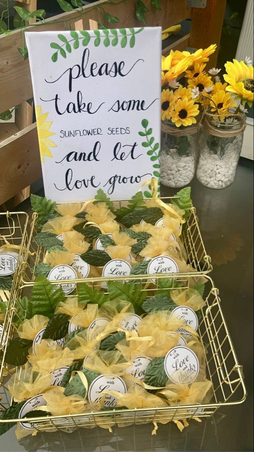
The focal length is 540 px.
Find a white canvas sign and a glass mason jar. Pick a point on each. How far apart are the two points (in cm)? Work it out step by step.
White canvas sign: at (97, 109), depth: about 97.9 cm
Glass mason jar: at (220, 150), depth: about 115.1 cm
Gap across the image: about 25.6 cm
Depth gap = 115.1 - 97.9 = 17.2 cm
Total distance = sqrt(gap across the image^2 + depth gap^2) = sqrt(25.6^2 + 17.2^2) = 30.8 cm
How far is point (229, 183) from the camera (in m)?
1.215
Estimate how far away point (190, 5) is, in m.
1.268
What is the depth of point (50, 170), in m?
1.013
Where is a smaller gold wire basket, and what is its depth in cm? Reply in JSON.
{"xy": [186, 241], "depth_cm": 108.6}
